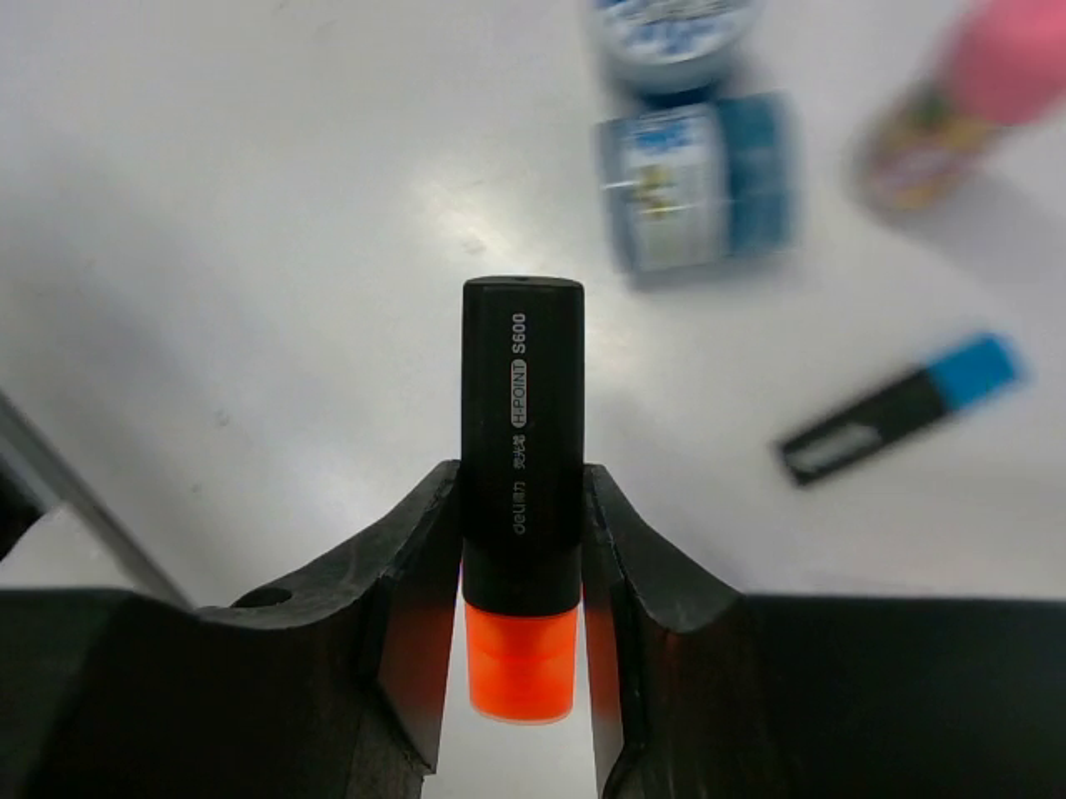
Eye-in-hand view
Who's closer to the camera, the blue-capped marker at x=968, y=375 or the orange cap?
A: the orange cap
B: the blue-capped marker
A
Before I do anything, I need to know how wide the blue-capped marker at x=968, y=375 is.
2.3 cm
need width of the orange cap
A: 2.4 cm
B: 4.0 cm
A
